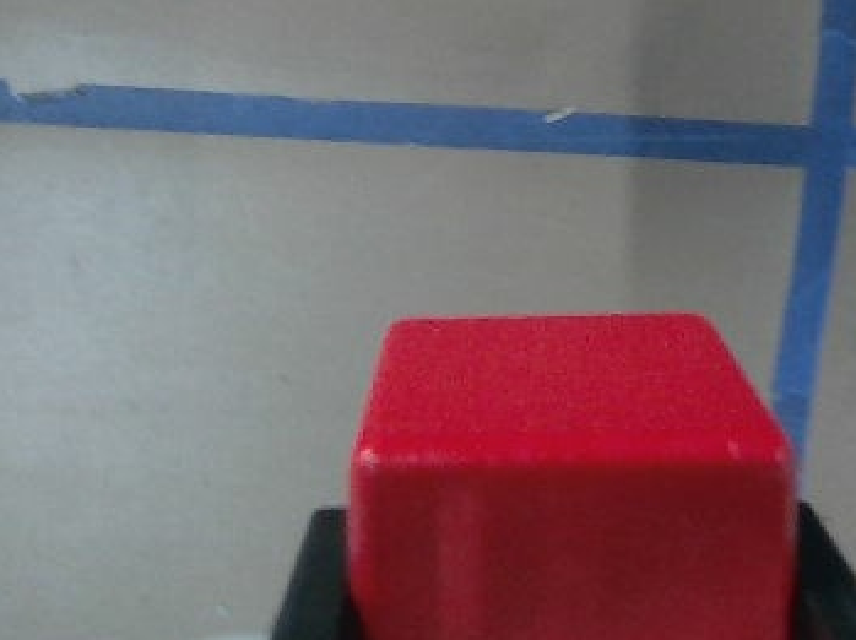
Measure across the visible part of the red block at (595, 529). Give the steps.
Physical size ~ 4.8 cm
Endpoints: (349, 529), (793, 529)
Size in the image = 793 - 349 = 444 px
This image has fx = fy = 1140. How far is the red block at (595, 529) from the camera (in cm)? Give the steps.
Depth = focal length * physical size / size in the image = 1140 * 4.8 / 444 = 12.3 cm
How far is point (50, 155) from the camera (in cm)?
26.4
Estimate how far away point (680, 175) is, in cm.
26.8
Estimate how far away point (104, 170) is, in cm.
26.5
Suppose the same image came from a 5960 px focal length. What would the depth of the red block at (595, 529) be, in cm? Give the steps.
Depth = focal length * physical size / size in the image = 5960 * 4.8 / 444 = 64.4 cm
